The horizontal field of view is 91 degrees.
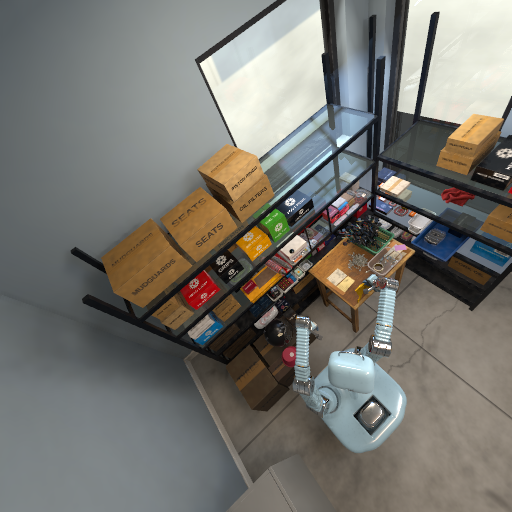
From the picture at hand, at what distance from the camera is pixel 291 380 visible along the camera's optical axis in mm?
2188

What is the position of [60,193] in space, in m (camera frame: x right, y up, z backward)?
(-0.953, 0.305, -1.220)

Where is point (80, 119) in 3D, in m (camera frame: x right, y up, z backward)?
(-0.780, 0.607, -1.113)

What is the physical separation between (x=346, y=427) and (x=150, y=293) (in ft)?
4.722

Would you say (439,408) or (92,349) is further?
(439,408)

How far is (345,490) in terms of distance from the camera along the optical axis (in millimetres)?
1789

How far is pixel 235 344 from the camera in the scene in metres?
2.156

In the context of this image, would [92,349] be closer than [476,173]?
No

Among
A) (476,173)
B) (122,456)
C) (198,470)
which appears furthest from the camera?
(198,470)

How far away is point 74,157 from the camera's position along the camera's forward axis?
1175 mm

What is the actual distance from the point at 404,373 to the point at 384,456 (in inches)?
23.99

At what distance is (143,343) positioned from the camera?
7.070ft

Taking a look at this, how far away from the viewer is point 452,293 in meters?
2.146

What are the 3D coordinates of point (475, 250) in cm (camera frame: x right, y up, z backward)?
(153.2, 3.8, -174.8)

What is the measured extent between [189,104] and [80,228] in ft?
2.920

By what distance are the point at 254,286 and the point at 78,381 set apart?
45.94 inches

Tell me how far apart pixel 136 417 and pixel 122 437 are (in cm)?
18.6

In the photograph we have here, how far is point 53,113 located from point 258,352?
2125 mm

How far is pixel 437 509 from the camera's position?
1603mm

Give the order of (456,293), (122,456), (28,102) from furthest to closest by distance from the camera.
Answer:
(456,293)
(122,456)
(28,102)

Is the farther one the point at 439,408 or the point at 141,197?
the point at 439,408

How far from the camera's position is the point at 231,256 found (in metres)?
1.636

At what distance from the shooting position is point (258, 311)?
2.036 metres
